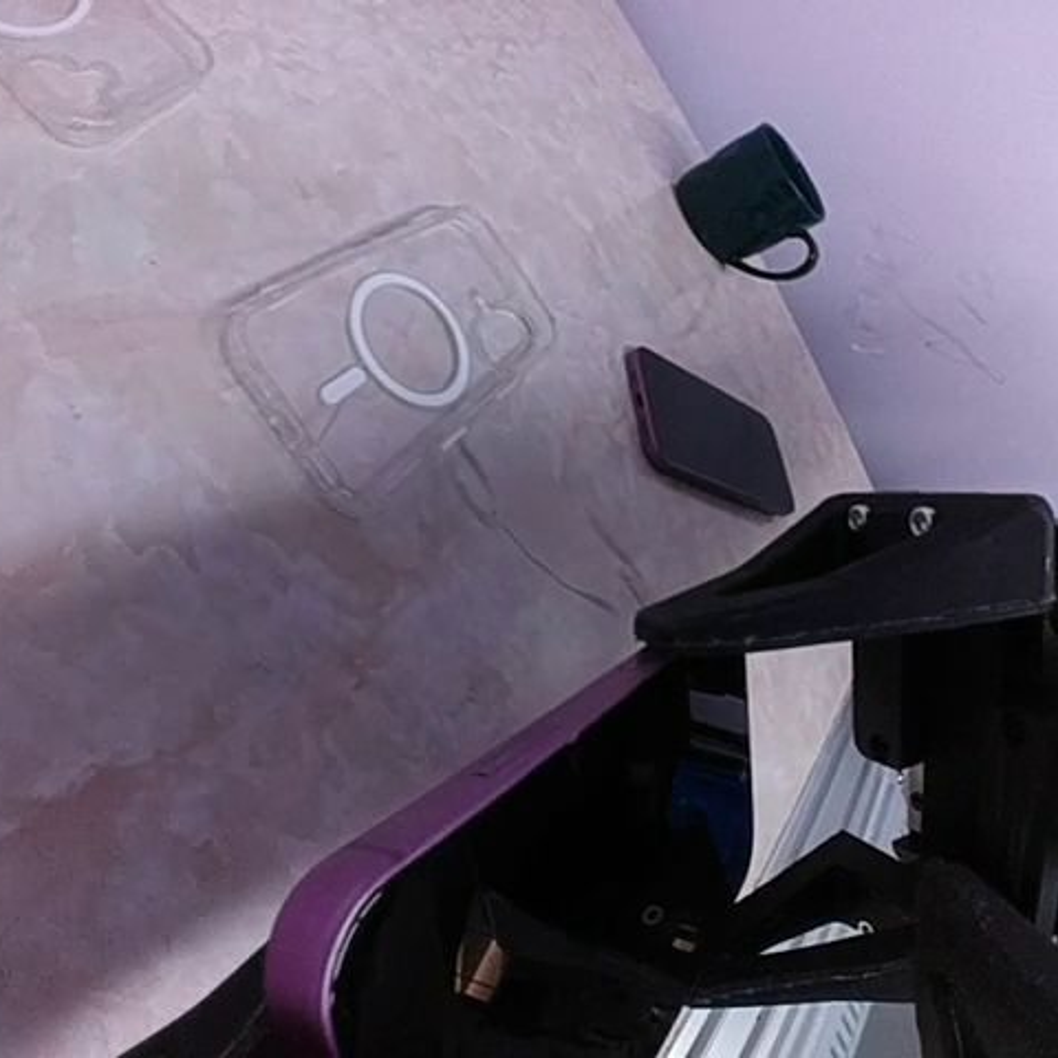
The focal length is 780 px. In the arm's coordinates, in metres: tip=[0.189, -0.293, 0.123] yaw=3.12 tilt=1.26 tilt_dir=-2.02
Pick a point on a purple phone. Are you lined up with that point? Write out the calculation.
Purple phone: at (472, 904)
Where the gripper would land, going straight down: (261, 921)
Gap right in the image ~ -0.023 m (as if seen from straight overhead; perspective puts the point's pixel right of the landing spot)
Gap up in the image ~ 0.000 m
Image right, in the arm's axes = (cos(yaw), sin(yaw)) = (cos(3.12), sin(3.12)) = (-1.000, 0.022)
Image up, in the arm's axes = (-sin(yaw), cos(yaw)) = (-0.022, -1.000)
Move = gap right * image right + gap up * image up = -0.023 * (-1.000, 0.022) + 0.000 * (-0.022, -1.000) = (0.023, -0.001) m
New position = tip + move = (0.189, -0.293) + (0.023, -0.001) = (0.212, -0.294) m
Length of the move = sqrt(0.023**2 + (-0.001)**2) = 0.023 m
Lined up (within 0.02 m)? 0.023 >= 0.02, so no
